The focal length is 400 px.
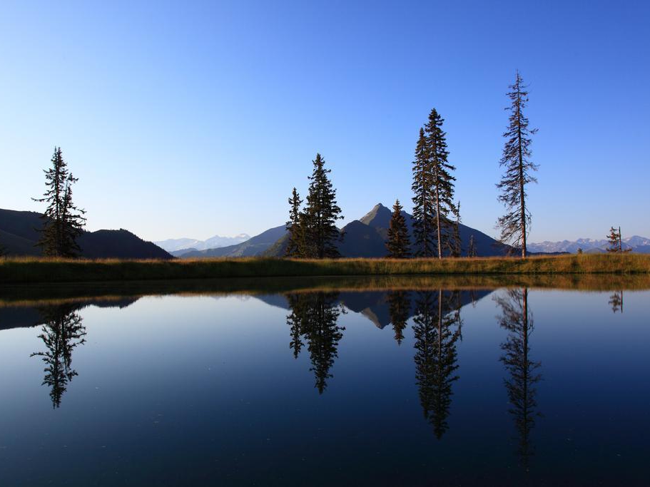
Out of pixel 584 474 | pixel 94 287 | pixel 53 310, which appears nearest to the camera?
pixel 584 474

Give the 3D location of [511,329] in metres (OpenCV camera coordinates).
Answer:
(5.07, 2.35, 11.09)

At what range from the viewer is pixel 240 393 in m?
6.61

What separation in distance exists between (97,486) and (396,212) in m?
60.0

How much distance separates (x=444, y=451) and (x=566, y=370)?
440cm

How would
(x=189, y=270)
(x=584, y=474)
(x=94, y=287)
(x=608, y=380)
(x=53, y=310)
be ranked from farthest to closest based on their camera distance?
(x=189, y=270)
(x=94, y=287)
(x=53, y=310)
(x=608, y=380)
(x=584, y=474)

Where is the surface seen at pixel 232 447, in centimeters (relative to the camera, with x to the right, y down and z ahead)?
(-110, 244, 478)

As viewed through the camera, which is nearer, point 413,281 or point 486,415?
point 486,415

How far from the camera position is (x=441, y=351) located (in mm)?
8919

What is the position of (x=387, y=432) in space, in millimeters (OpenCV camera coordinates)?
(780, 2384, 5096)

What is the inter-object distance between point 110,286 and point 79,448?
24644mm

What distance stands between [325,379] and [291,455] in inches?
110

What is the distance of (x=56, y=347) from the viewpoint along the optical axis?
9817 mm

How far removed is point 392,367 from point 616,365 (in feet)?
14.3

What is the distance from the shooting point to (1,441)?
16.7 ft

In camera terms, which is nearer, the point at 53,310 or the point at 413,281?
the point at 53,310

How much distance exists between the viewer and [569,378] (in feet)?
23.6

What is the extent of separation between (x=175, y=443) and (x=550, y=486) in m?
4.12

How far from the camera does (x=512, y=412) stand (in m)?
5.76

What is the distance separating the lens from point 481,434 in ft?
16.5

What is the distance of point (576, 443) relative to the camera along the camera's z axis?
483cm

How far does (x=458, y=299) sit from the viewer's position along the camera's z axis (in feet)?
57.1

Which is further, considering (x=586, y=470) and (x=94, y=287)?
(x=94, y=287)
